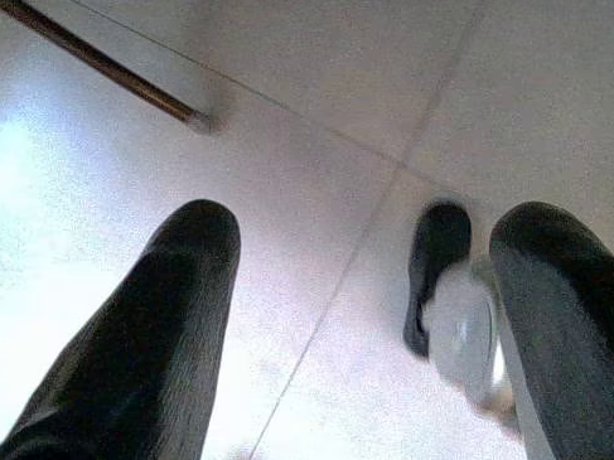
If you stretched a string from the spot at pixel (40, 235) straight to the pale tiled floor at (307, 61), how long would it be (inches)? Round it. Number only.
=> 16
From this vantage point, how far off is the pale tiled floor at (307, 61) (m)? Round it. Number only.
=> 0.62
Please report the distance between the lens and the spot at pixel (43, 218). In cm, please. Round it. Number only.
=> 67
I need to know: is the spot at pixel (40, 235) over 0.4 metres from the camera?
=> yes
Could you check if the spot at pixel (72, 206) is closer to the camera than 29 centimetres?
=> no
